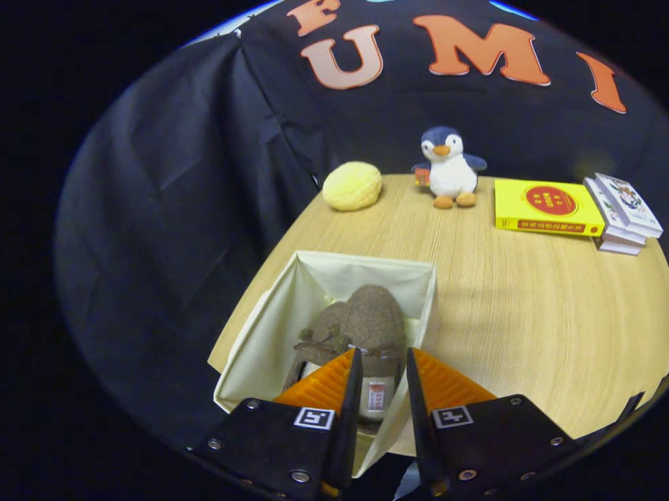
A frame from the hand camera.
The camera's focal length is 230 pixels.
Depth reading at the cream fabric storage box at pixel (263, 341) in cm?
26.9 centimetres.
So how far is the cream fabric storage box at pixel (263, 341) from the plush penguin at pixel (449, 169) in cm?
Close to 56.0 centimetres.
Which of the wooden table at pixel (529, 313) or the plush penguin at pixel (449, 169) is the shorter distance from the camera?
The closer one is the wooden table.
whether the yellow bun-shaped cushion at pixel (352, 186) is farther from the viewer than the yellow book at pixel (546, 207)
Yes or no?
yes
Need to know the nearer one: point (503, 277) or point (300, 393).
Looks like point (300, 393).
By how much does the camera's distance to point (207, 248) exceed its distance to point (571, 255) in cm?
Around 53.2 centimetres deeper.
